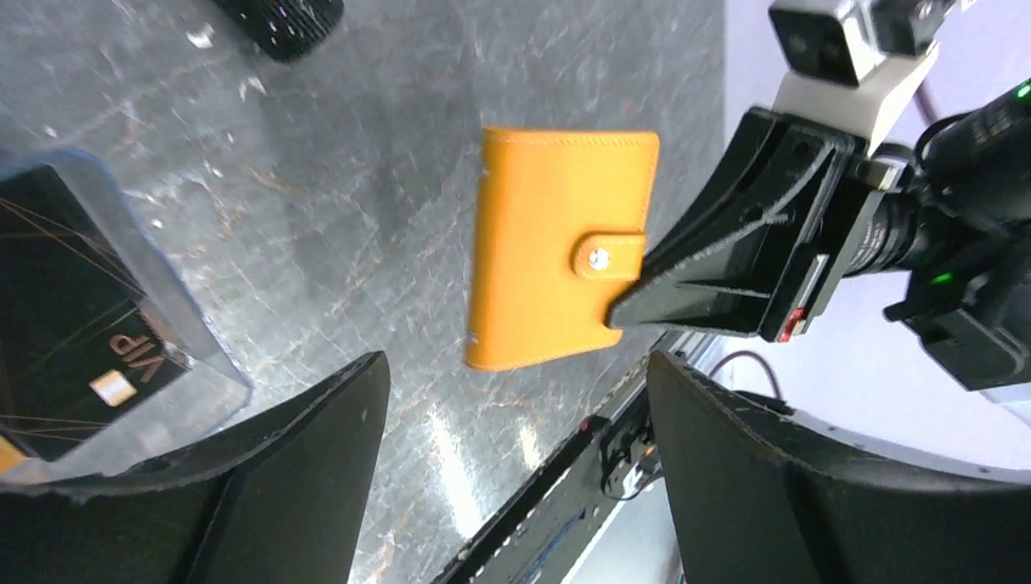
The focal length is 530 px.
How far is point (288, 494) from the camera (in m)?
0.084
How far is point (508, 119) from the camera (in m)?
0.356
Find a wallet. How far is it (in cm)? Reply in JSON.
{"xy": [567, 181], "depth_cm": 20.8}
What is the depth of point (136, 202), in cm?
20.0
